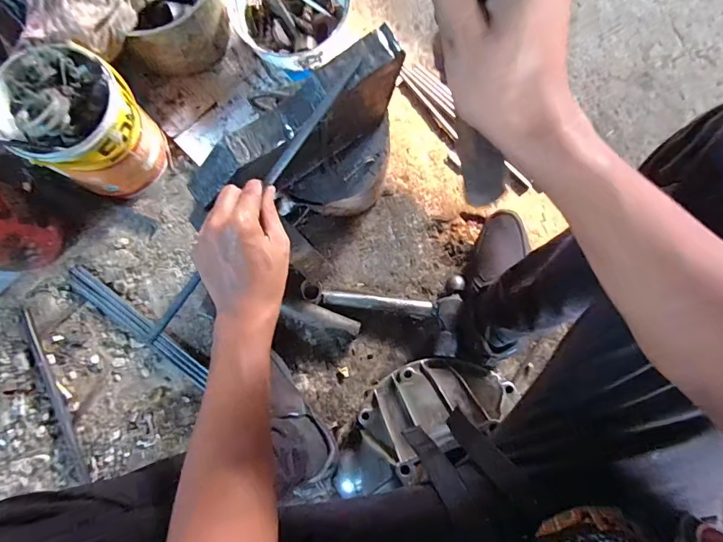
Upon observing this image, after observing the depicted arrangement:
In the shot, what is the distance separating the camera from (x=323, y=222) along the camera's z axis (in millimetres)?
750

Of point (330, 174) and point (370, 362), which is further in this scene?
point (370, 362)

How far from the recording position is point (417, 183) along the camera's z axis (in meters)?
0.776

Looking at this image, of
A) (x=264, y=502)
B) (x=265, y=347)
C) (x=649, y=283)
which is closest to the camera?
(x=649, y=283)

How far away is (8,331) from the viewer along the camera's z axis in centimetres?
71.6

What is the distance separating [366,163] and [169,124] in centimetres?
44.2

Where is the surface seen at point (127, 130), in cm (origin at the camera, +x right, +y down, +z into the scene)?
(-36.8, -22.1, 64.7)

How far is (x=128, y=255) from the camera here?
0.741m

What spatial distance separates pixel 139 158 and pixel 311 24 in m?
0.391

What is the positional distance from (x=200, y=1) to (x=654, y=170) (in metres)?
0.698

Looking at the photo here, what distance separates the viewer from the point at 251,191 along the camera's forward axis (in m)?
0.385

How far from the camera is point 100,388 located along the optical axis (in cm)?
71.4

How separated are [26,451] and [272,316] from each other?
636 millimetres

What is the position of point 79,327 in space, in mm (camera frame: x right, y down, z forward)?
(-496, 100, 724)

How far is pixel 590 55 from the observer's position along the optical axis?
2.699ft

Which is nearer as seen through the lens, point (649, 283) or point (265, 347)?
point (649, 283)

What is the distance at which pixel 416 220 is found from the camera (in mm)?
765

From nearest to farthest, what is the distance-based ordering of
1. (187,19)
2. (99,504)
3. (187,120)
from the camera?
(187,19), (187,120), (99,504)

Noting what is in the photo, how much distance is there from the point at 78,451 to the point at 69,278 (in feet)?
0.976

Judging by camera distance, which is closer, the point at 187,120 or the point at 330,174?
the point at 330,174

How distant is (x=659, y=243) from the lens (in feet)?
0.781

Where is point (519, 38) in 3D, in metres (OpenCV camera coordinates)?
(0.078, -0.114, 0.201)

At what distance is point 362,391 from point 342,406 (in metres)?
0.043
